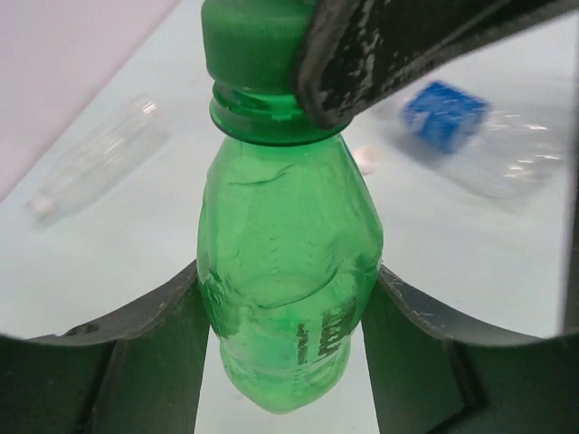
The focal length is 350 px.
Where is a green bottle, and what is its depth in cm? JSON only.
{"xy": [290, 241], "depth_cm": 8.9}
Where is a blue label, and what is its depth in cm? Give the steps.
Position in the image: (443, 115)
Endpoints: (415, 96), (475, 133)
Apparent span = √((475 − 415)² + (133 − 96)²) = 70 px
True span ≈ 7.5 cm
Distance = focal length × true span / apparent span = 350 × 7.5 / 70 = 37.5 cm
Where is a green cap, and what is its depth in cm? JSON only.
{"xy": [251, 36], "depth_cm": 6.4}
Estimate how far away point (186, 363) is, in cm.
10.6
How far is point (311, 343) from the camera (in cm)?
11.1
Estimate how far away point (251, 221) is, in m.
0.09
